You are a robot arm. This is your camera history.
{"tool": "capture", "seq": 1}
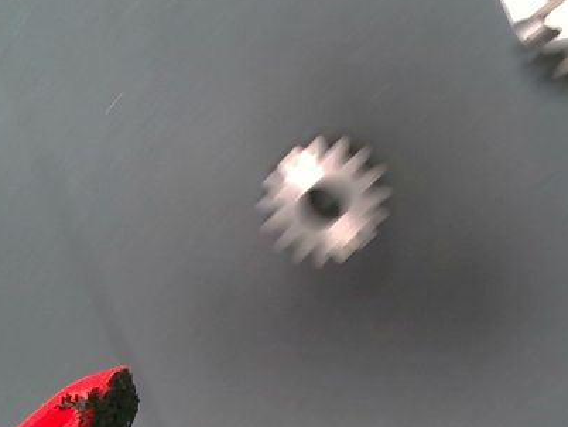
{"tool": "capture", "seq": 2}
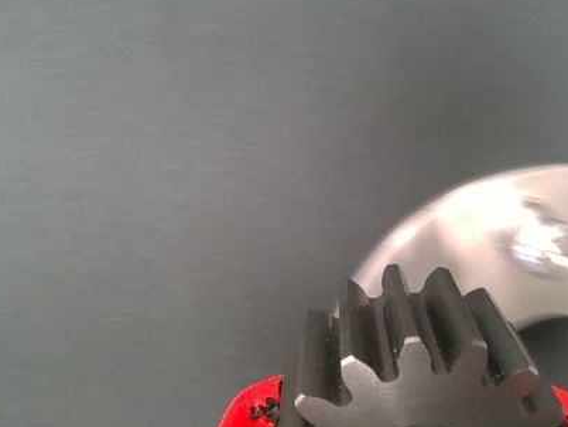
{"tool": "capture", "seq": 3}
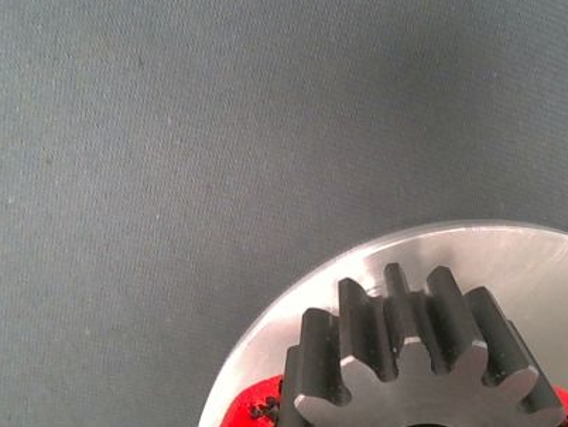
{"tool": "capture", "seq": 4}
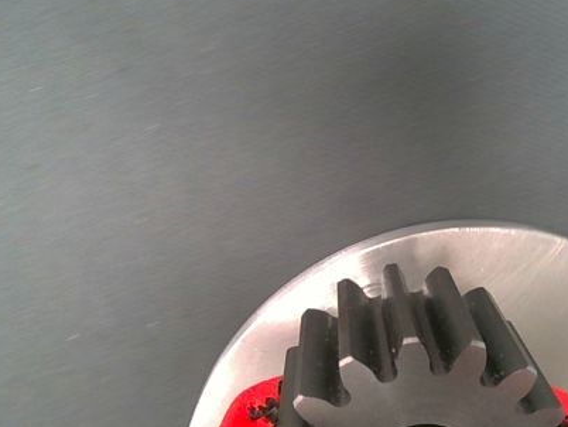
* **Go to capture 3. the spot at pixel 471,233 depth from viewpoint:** 5 in
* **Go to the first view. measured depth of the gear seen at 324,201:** 8 in
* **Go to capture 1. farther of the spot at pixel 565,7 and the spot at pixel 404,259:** The spot at pixel 404,259
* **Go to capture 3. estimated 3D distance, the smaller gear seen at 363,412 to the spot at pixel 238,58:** 3 in
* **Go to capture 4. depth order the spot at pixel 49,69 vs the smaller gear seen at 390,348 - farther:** The spot at pixel 49,69
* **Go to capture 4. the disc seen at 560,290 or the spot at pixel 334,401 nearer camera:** The spot at pixel 334,401
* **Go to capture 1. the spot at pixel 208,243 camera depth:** 9 in
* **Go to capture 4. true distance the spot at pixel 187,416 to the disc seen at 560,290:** 4 in
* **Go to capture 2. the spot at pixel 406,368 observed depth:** 3 in
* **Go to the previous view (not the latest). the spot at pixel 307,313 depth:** 4 in
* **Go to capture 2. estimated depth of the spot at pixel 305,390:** 3 in
